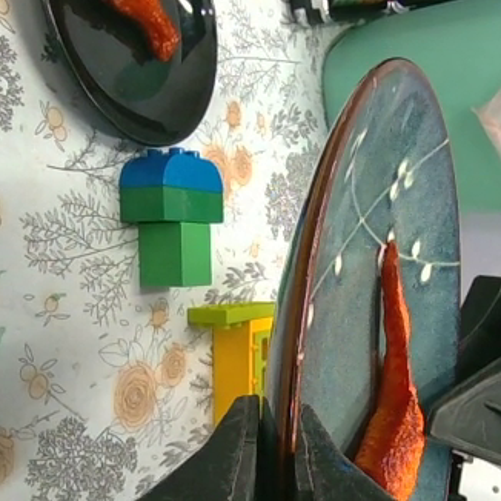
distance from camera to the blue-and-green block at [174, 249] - 35.5 cm
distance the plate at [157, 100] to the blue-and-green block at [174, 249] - 9.0 cm
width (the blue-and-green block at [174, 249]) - 4.4 cm
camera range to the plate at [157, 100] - 35.8 cm
